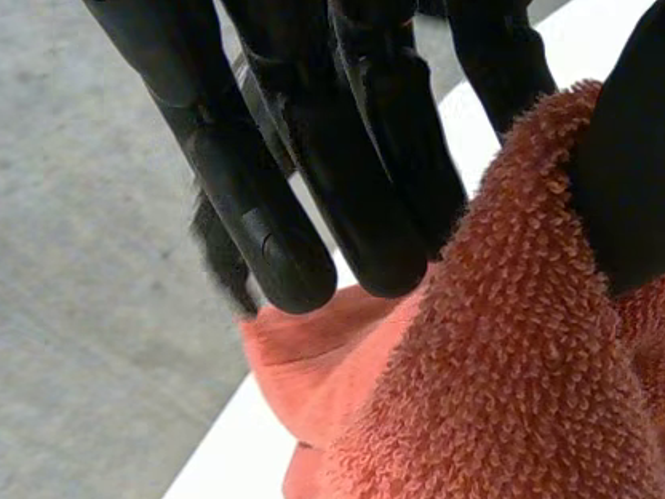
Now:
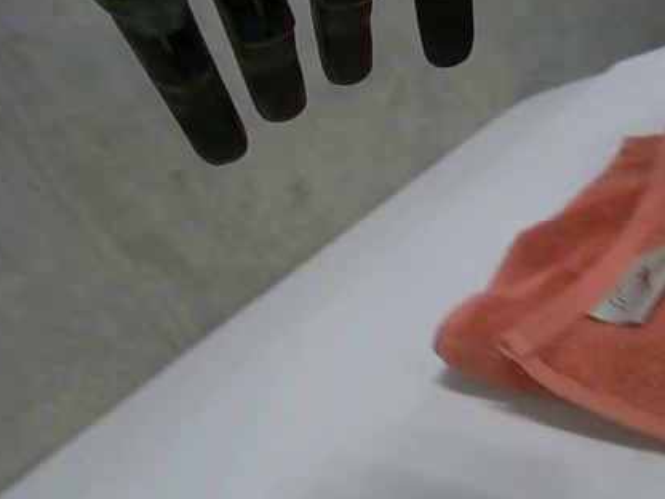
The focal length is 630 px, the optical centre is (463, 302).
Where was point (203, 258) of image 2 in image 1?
[201, 345]
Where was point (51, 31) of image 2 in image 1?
[16, 210]
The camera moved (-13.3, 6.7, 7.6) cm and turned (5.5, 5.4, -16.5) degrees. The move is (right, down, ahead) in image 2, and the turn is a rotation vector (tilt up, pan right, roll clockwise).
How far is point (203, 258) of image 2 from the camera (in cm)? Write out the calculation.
Same point in image 1: (201, 345)
Lens distortion: small
Corrected for the turn = (201, 345) rotated by (-5.5, -5.4, 16.5) degrees = (117, 320)
Parallax in x = 117 − 203 = -86 px
Pixels from centre = 117 − 463 = -346 px
Depth = (focal length × move right − pixels from centre × move ahead) / parallax = (630 × (-13.3) − (-346) × 7.6) / (-86) = (-8379 − (-2629.6)) / (-86) = -5749.4 / (-86) = 66.9 cm
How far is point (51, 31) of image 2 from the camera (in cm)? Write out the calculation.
Same point in image 1: (16, 210)
Lens distortion: small
Corrected for the turn = (16, 210) rotated by (-5.5, -5.4, 16.5) degrees = (-29, 128)
Parallax in y = 128 − 31 = 97 px
Pixels from centre = 128 − 302 = -174 px
Depth = (focal length × move down − pixels from centre × move ahead) / parallax = (630 × 6.7 − (-174) × 7.6) / 97 = (4221 − (-1322.4)) / 97 = 5543.4 / 97 = 57.1 cm
